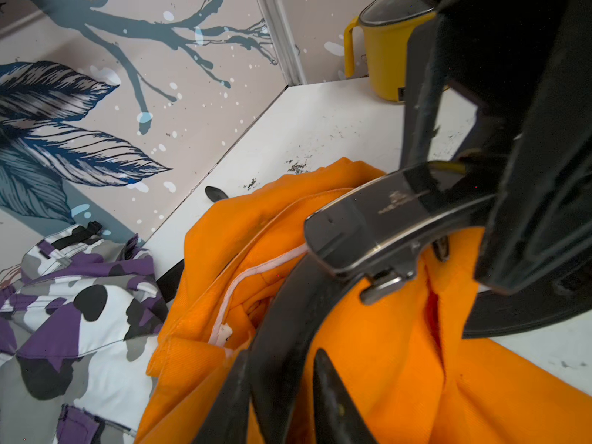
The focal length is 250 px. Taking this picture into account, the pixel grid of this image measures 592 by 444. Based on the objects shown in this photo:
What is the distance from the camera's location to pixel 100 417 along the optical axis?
19.5 cm

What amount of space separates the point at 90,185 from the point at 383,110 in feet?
1.75

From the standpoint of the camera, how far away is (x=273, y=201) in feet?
0.73

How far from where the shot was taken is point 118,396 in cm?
20.2

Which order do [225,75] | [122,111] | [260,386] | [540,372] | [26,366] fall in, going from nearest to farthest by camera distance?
[260,386] < [540,372] < [26,366] < [122,111] < [225,75]

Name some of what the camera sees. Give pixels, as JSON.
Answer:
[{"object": "belt", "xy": [283, 319]}]

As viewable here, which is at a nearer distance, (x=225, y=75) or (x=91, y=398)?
(x=91, y=398)

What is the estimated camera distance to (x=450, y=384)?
0.17 meters

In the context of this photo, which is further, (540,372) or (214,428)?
(540,372)

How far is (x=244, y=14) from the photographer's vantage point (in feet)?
1.89

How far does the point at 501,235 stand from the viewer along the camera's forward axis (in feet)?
0.25

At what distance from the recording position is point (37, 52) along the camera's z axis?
33.5 cm

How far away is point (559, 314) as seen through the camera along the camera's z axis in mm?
188

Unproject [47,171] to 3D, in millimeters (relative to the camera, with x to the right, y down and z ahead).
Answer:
(-396, -75, 369)

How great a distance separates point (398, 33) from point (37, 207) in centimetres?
60.2

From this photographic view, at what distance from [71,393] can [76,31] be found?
1.548ft

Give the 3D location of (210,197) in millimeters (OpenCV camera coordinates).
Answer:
(-156, -42, 444)

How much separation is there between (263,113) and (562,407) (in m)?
0.69
